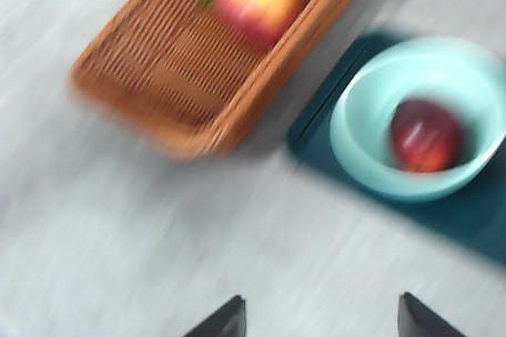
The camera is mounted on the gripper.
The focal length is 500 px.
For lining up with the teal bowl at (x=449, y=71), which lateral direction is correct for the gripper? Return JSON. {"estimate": "right"}
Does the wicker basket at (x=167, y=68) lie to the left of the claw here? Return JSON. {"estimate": true}
